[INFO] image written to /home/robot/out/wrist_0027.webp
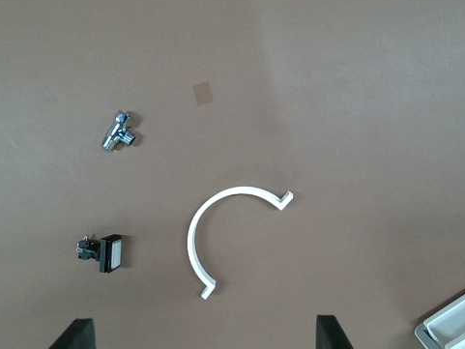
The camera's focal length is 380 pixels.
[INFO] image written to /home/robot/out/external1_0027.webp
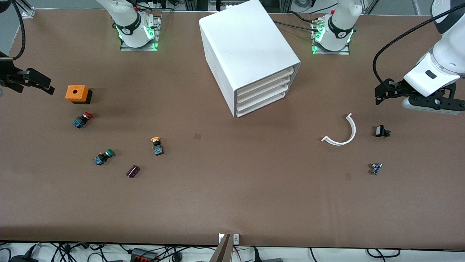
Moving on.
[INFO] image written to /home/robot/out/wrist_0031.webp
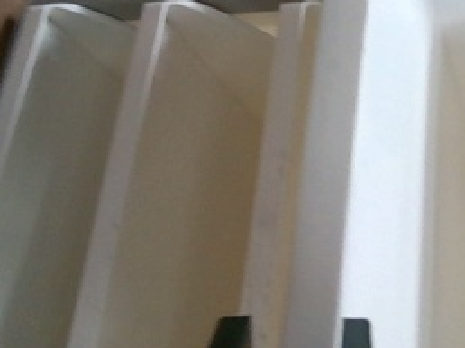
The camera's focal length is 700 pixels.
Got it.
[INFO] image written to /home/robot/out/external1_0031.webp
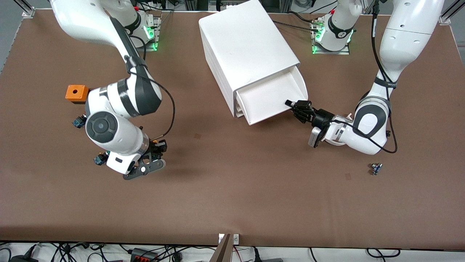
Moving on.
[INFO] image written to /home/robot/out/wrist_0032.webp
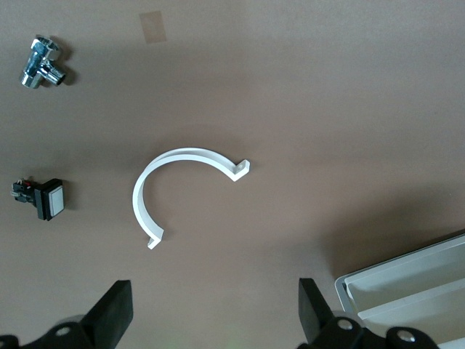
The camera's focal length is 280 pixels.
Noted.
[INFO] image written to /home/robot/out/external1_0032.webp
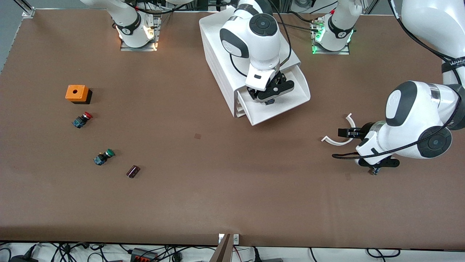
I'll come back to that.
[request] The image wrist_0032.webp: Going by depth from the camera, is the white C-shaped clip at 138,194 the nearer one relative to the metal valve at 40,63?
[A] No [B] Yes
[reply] A
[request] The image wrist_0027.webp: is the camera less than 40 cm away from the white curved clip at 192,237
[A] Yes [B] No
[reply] B
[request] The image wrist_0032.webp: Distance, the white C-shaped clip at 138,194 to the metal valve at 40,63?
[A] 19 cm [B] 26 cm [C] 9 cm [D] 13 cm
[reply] A
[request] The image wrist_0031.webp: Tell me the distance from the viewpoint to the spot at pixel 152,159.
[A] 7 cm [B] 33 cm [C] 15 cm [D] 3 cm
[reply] B
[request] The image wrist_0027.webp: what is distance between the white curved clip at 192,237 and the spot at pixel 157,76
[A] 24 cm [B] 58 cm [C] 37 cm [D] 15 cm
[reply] A
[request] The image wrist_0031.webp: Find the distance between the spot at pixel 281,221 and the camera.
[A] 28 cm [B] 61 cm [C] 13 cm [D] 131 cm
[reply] A
